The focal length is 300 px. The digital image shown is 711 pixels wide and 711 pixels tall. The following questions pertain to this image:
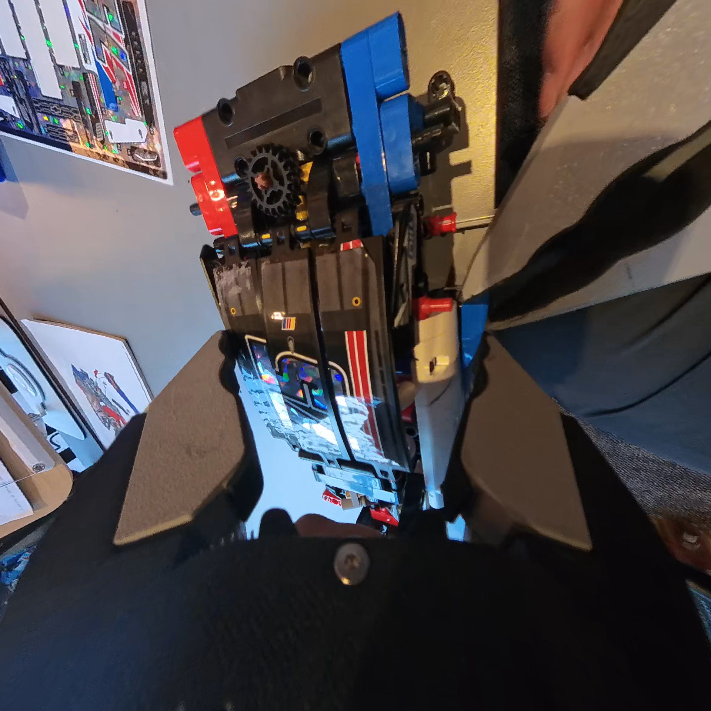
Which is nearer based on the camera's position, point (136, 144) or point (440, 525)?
point (440, 525)

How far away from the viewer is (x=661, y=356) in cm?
20.4

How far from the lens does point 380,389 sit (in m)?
0.100

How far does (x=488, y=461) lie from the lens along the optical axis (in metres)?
0.071

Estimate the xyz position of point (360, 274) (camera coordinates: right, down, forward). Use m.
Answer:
(0.002, -0.025, 0.091)

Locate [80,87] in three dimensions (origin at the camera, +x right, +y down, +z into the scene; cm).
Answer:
(-16.5, -16.1, 17.9)

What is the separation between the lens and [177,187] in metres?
0.184

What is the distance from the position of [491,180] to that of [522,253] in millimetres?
41

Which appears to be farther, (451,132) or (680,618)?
(451,132)

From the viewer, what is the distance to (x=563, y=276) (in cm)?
10.0

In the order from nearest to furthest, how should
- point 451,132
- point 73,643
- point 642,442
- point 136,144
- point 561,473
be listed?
point 73,643 < point 561,473 < point 451,132 < point 136,144 < point 642,442

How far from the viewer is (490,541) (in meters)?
0.065

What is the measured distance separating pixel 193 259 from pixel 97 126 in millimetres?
94

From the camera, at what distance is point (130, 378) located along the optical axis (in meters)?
0.327

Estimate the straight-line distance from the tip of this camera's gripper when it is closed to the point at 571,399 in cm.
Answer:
21.8

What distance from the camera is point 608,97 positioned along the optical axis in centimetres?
6.9

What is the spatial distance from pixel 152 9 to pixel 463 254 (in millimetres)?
187

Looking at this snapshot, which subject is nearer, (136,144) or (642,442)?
(136,144)

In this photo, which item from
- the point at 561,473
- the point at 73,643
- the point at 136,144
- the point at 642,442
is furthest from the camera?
the point at 642,442

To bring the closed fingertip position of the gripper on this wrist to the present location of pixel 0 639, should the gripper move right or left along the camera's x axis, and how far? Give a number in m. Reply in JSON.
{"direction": "left", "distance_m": 0.053}

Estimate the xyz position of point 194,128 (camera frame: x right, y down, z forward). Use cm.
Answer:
(-5.7, -8.1, 10.6)

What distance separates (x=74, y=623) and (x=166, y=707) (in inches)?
0.89

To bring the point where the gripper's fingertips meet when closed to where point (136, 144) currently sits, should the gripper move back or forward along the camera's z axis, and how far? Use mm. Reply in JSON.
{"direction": "forward", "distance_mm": 29}

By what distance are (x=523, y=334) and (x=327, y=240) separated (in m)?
0.208

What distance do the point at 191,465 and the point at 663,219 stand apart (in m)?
0.139

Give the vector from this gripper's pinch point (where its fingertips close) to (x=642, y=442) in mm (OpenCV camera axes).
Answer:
(241, 88, 98)

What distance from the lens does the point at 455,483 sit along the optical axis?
0.072 m
